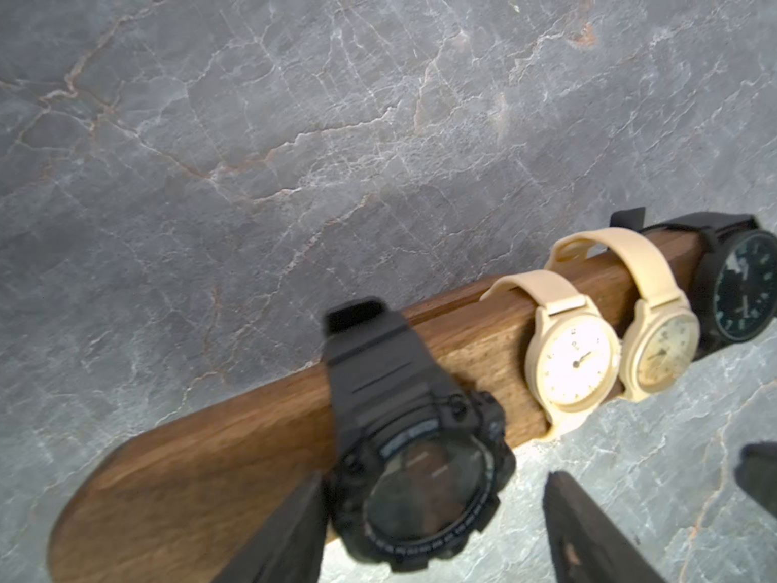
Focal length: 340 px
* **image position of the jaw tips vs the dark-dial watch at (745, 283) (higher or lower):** Lower.
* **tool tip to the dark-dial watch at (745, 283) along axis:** 5.0 cm.
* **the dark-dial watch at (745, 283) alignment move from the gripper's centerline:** 11.4 cm to the right, 3.7 cm up.
